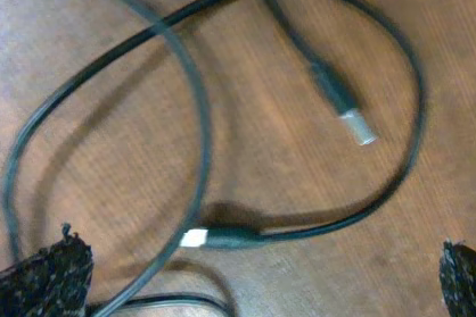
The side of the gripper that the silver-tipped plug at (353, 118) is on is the right.
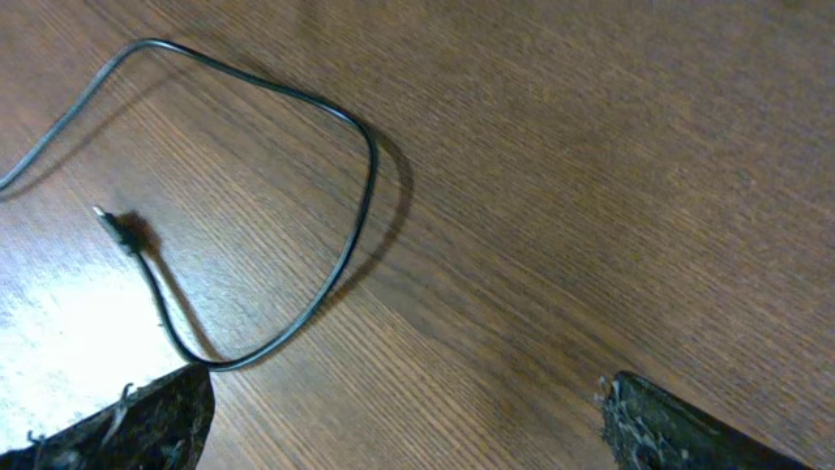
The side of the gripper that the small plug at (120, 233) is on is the left.
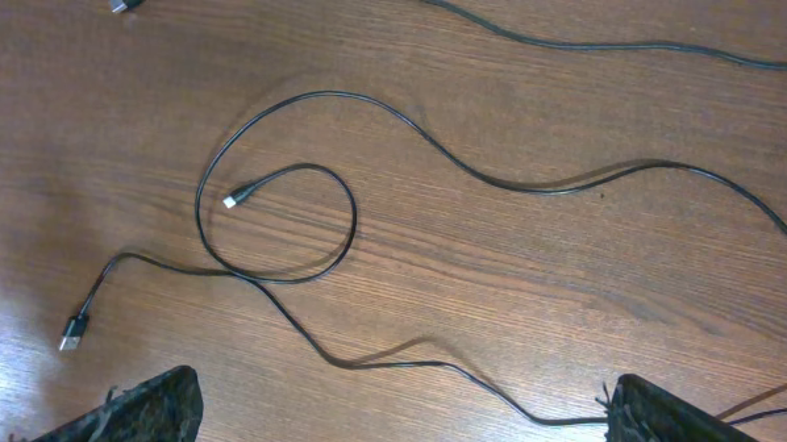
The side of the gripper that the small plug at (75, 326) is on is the left.
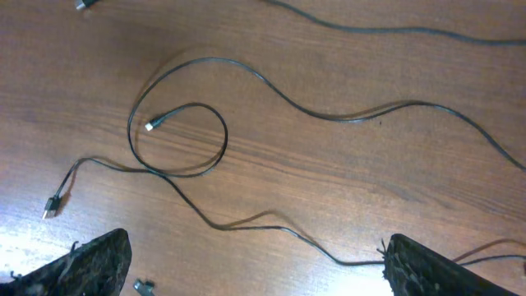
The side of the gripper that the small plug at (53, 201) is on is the left.
